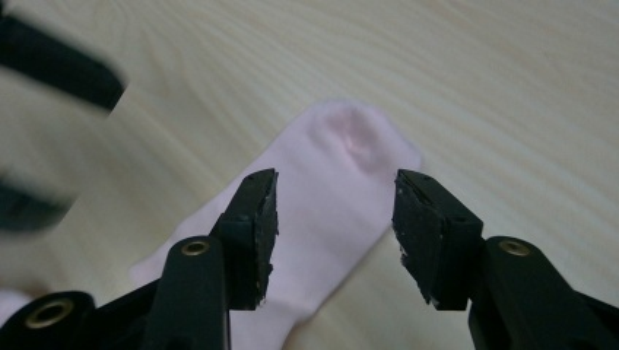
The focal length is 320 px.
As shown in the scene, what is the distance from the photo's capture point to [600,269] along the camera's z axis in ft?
0.495

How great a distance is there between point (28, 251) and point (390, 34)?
0.255m

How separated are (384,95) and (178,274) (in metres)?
0.170

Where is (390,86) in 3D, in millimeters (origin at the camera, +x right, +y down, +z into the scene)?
(51, -55, 199)

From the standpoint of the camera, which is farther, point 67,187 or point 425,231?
point 67,187

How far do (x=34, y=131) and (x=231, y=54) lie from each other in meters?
0.137

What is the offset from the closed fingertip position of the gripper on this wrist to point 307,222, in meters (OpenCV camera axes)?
(-0.010, 0.019, 0.057)

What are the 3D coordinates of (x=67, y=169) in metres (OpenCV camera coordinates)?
(-0.147, -0.003, 0.191)

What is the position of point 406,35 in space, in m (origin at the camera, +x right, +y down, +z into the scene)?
(0.066, -0.095, 0.215)

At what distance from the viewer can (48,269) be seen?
0.168m

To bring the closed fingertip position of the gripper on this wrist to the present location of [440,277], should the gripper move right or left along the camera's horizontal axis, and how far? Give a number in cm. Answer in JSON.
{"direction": "right", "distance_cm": 2.0}

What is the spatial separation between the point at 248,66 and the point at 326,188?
102 mm

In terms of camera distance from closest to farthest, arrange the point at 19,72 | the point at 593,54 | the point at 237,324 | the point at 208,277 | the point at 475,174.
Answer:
the point at 208,277 → the point at 19,72 → the point at 237,324 → the point at 475,174 → the point at 593,54

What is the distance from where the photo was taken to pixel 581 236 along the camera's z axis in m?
0.157

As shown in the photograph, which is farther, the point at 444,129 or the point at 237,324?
the point at 444,129

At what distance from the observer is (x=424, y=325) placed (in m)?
0.146

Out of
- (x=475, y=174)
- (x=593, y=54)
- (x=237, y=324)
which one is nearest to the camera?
(x=237, y=324)

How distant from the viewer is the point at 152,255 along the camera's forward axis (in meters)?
0.167

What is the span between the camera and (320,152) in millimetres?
185

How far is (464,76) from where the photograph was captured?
0.652 ft

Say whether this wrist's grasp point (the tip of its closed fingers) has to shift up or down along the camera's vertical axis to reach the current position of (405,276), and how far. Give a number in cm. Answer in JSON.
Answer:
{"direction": "down", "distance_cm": 4.3}

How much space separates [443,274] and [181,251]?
0.056 metres

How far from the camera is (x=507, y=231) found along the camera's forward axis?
160 millimetres

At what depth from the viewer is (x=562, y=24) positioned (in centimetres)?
21.0

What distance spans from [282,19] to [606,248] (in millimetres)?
234

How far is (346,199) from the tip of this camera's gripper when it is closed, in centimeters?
6.2

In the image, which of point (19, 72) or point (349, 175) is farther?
point (349, 175)
